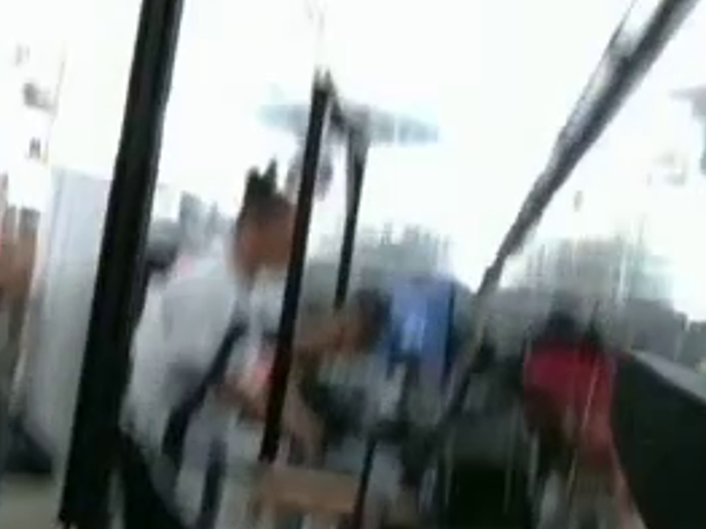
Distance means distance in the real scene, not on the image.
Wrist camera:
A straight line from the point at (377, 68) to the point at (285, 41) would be 0.35 metres long.
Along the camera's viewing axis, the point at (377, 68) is 3.20 metres out.
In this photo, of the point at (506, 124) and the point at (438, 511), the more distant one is the point at (506, 124).
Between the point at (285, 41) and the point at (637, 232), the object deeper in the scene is the point at (637, 232).
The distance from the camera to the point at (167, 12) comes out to 0.81 metres.
